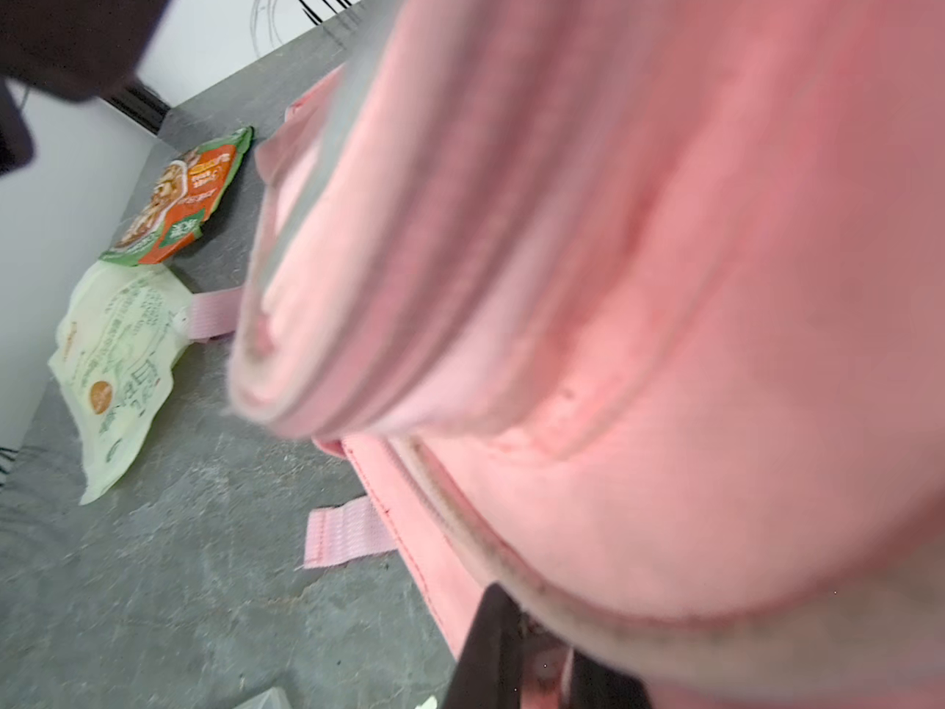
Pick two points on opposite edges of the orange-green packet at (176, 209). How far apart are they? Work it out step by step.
True size ~ 13.7 cm
Opposite edges: (137, 264), (232, 133)
Size in the image = sqrt((232 - 137)**2 + (264 - 133)**2) = 162 px
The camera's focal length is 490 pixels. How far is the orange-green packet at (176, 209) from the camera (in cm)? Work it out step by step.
Distance = focal length * true size / size in the image = 490 * 13.7 / 162 = 41.4 cm
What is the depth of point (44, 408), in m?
0.45
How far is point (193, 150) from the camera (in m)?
0.47
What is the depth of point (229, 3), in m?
0.54
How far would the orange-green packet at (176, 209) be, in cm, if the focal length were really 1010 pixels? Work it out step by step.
Distance = focal length * true size / size in the image = 1010 * 13.7 / 162 = 85.4 cm
